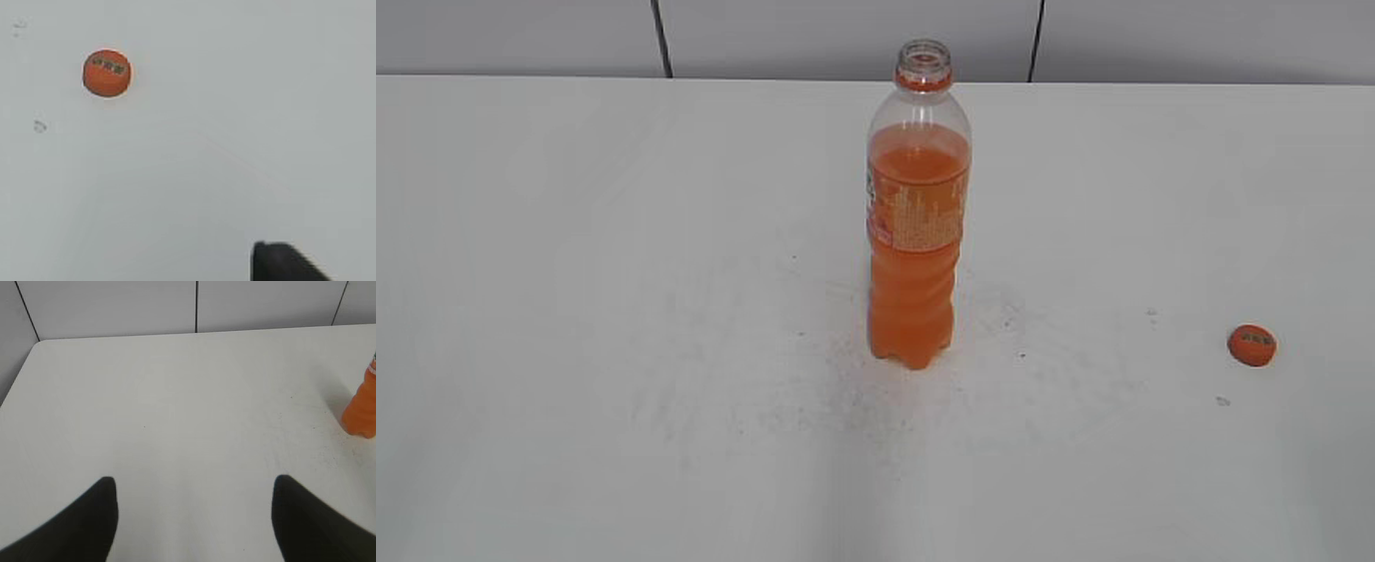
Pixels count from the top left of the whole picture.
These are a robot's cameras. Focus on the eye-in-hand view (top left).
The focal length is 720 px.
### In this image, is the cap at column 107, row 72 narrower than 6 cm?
yes

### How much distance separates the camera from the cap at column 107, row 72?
42.3 cm

